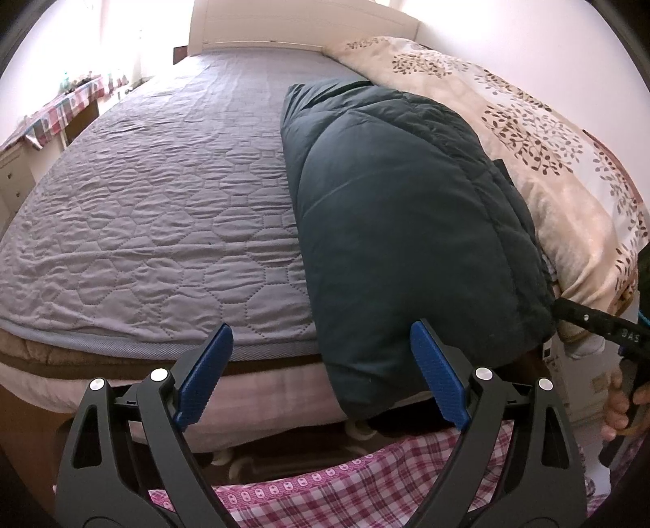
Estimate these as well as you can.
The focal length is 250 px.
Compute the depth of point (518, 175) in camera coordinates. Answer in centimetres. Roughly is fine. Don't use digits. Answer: forty centimetres
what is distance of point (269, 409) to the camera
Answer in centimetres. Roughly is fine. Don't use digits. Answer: seventeen centimetres
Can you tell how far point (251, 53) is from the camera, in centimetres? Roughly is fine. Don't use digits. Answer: one hundred ten centimetres
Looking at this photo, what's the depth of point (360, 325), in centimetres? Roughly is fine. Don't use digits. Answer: thirteen centimetres
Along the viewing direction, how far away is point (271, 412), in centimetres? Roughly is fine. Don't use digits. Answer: seventeen centimetres
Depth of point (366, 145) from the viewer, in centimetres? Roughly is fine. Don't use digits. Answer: fifteen centimetres
